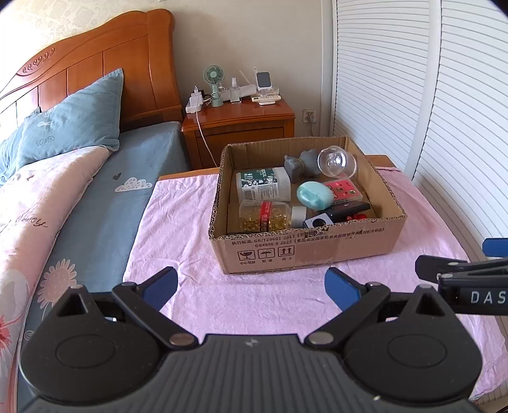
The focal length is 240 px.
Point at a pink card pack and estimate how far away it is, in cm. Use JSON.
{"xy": [344, 189], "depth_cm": 37.3}
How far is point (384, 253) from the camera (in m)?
0.296
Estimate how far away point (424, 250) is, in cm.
29.8
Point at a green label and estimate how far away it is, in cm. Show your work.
Location: (264, 186)
Edges: (241, 187), (277, 182)
Apparent span = sqrt((277 - 241)**2 + (187 - 182)**2) = 36 px
Real span ~ 5.5 cm
Distance = focal length * real span / apparent span = 240 * 5.5 / 36 = 36.7 cm
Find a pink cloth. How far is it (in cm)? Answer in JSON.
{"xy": [178, 229], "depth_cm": 38.6}
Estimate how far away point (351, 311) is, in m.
0.071
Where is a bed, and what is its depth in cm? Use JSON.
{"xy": [79, 197], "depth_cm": 63.0}
